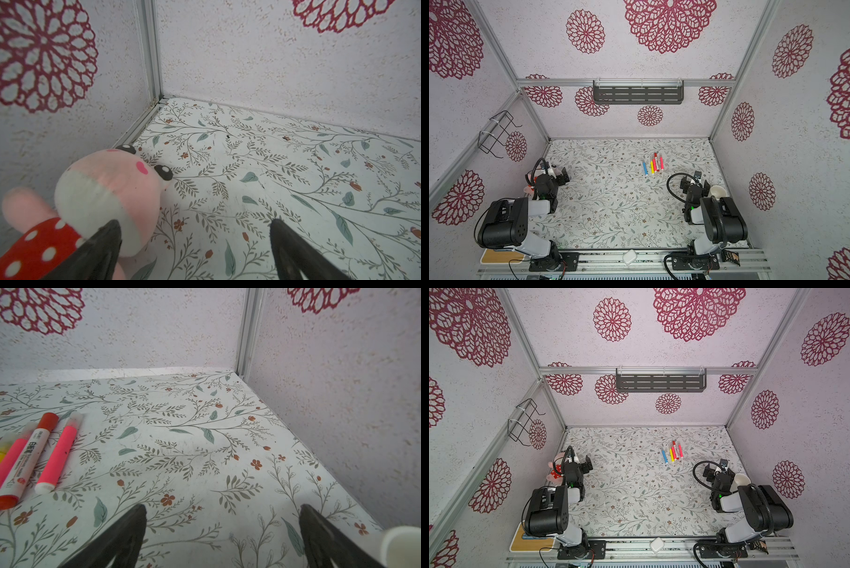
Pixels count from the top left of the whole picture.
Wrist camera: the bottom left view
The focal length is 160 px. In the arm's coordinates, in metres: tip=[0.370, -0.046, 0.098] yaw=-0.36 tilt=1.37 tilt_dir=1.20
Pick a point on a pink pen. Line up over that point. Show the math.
Pink pen: at (57, 454)
Going straight down, the gripper lands at: (216, 559)
Error right in the picture ≈ -0.204 m
Error up in the picture ≈ 0.092 m
Picture right, in the arm's axes = (cos(yaw), sin(yaw)) = (cos(-0.36), sin(-0.36)) = (0.936, -0.352)
Picture up, in the arm's axes = (-sin(yaw), cos(yaw)) = (0.352, 0.936)
Move = error right * picture right + error up * picture up = -0.204 * (0.936, -0.352) + 0.092 * (0.352, 0.936) = (-0.159, 0.158) m
New position = tip + move = (0.370, -0.046) + (-0.159, 0.158) = (0.211, 0.112) m
Length of the move = sqrt((-0.159)^2 + 0.158^2) = 0.224 m
Already lined up (within 0.02 m)? 0.224 >= 0.02, so no
